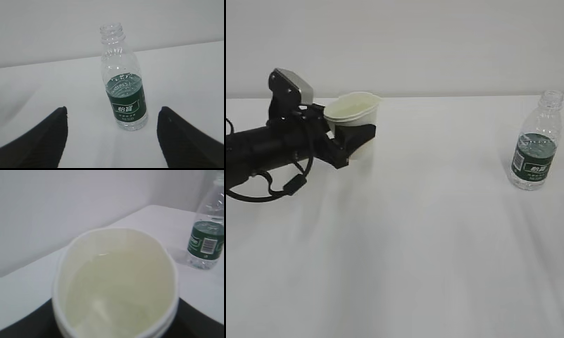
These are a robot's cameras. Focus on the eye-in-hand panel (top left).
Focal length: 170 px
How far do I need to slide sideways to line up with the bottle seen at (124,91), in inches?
right 0.8
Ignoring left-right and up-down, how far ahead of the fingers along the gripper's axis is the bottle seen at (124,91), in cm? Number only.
11.5
